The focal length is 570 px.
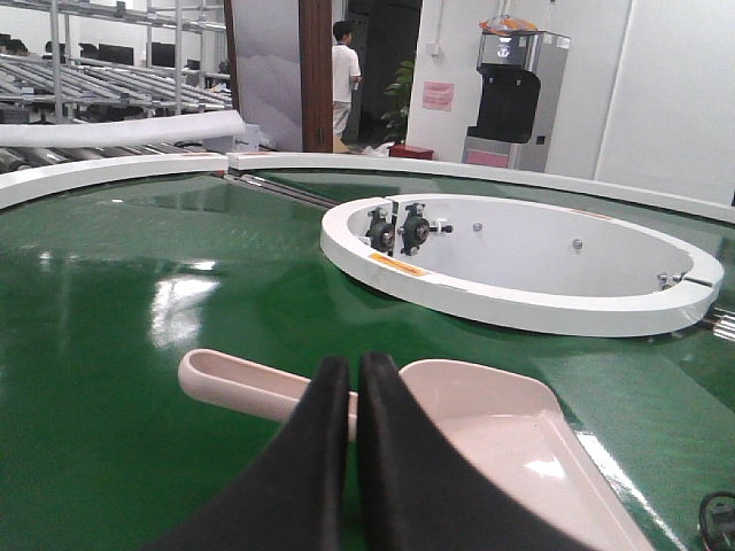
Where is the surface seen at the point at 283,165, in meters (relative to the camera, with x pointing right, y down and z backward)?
(-0.188, -0.228, -1.532)

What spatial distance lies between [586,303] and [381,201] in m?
0.491

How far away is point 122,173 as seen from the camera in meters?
1.157

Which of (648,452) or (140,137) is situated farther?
(140,137)

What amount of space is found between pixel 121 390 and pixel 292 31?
5.703 feet

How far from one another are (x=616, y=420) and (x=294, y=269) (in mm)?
423

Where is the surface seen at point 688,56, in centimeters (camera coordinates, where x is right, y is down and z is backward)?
(191.9, -110.4, -325.2)

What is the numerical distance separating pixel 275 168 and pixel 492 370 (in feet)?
3.934

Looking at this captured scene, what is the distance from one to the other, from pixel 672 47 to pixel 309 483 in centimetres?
391.3

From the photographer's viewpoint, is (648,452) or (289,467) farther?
(648,452)

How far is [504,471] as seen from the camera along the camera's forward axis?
391 mm

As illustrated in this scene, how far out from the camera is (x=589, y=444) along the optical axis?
433 mm

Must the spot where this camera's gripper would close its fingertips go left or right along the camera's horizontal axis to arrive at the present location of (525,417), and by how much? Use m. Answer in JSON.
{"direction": "right", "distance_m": 0.135}

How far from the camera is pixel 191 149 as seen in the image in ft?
5.857

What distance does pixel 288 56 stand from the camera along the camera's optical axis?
78.97 inches

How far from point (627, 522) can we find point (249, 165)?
48.72 inches

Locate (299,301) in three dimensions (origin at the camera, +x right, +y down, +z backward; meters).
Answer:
(-0.062, 0.059, -0.652)

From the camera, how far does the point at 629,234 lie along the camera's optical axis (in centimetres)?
103.0

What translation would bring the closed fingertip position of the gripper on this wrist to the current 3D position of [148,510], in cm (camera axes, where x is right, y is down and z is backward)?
(-11.8, 12.1, -21.0)

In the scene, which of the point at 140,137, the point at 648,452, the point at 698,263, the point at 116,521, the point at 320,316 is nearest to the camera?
the point at 116,521

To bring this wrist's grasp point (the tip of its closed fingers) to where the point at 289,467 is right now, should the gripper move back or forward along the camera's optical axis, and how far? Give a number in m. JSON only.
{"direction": "back", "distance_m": 0.045}

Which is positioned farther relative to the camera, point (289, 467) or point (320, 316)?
point (320, 316)

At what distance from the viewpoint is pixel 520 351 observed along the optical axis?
22.84 inches

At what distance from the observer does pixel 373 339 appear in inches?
22.73

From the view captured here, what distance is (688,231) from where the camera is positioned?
1.265 m

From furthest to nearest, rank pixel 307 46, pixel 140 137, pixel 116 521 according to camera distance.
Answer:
pixel 307 46, pixel 140 137, pixel 116 521

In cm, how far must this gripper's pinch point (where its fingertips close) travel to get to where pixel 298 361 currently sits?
41.0
